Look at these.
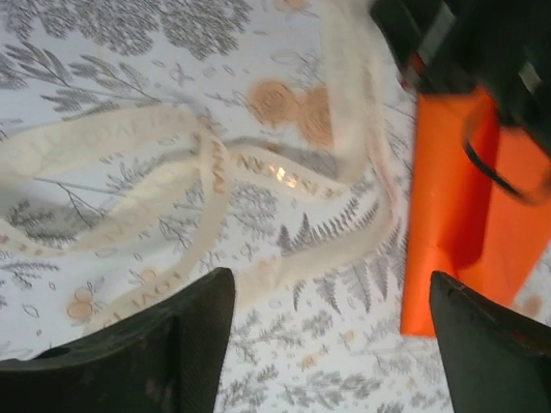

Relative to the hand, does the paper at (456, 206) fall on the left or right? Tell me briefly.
Should be right.
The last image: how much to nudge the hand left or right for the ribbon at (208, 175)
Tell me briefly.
0.080 m left, more or less.
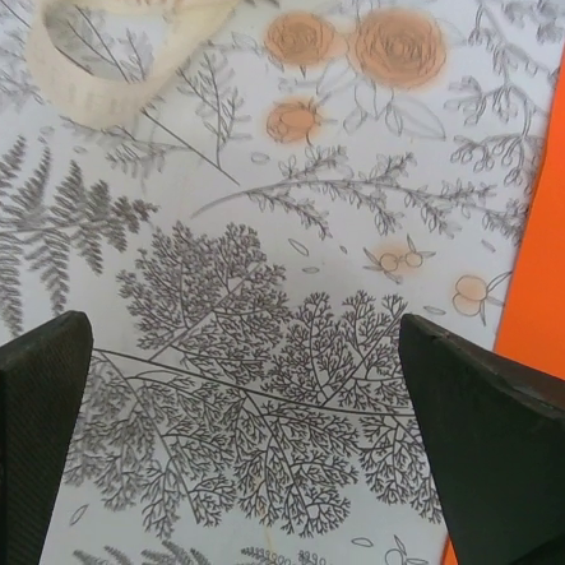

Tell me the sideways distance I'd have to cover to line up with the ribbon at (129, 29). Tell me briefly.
Roughly 0.050 m left for the ribbon at (129, 29).
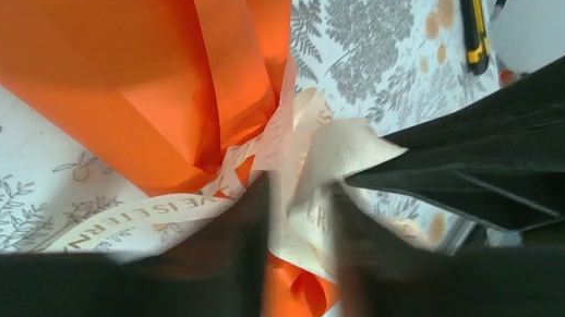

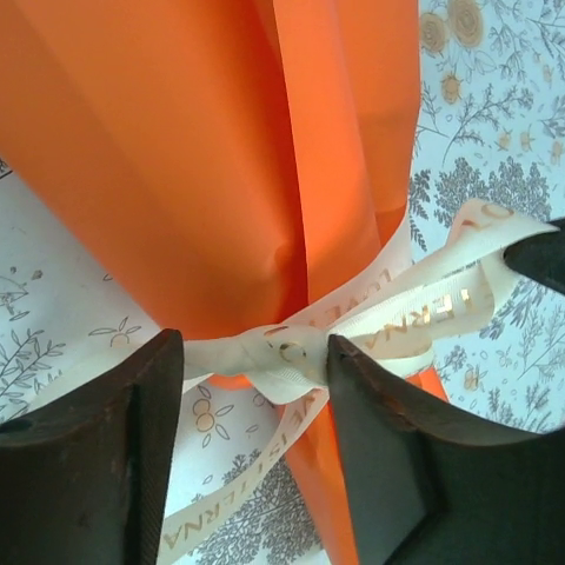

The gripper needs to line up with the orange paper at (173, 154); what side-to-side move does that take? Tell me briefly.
About 0.025 m left, I think.
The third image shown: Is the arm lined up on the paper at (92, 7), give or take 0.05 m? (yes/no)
no
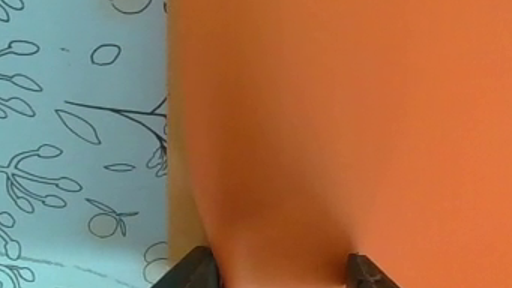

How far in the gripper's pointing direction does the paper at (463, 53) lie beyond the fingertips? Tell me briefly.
Something like 0.031 m.
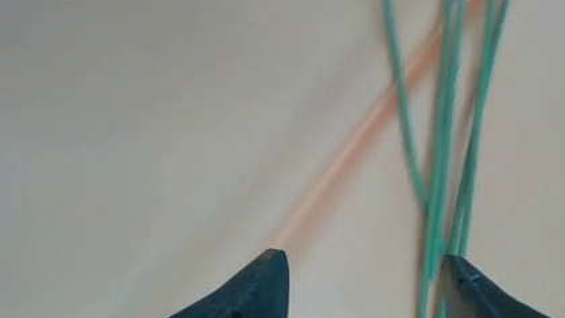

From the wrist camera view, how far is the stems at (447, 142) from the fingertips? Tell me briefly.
0.198 m in a straight line.
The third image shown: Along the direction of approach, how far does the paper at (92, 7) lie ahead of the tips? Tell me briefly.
0.053 m or so.
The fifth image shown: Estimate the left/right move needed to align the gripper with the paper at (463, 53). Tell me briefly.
It comes to 0.042 m right.
